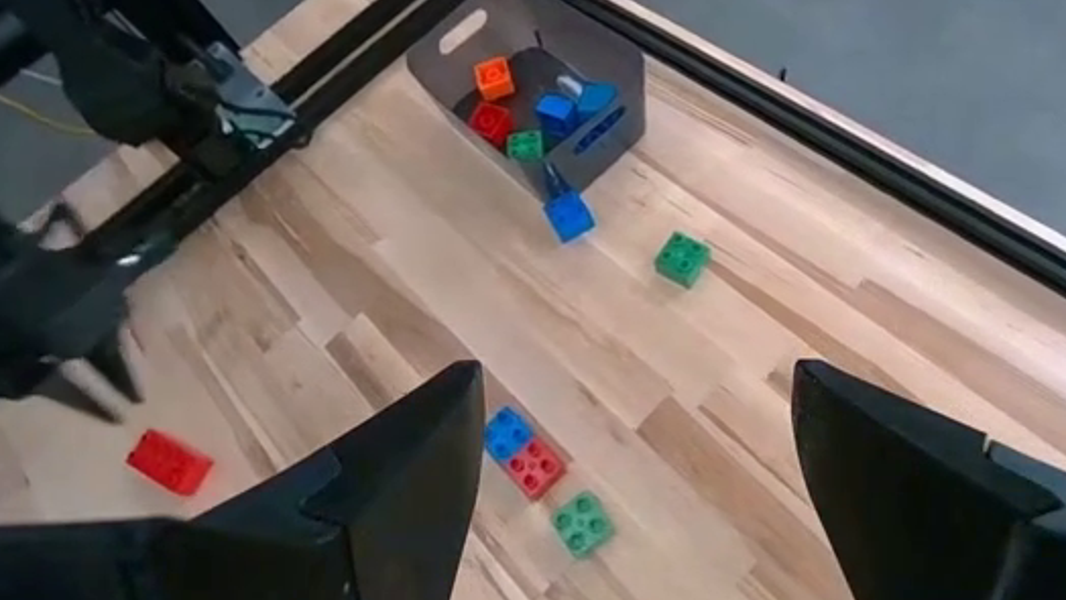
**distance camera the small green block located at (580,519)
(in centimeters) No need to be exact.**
45cm

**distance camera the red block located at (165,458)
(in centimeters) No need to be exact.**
54cm

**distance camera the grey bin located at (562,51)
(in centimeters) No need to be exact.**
65cm

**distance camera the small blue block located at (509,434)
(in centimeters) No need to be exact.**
48cm

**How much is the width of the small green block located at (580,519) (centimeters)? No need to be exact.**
3cm

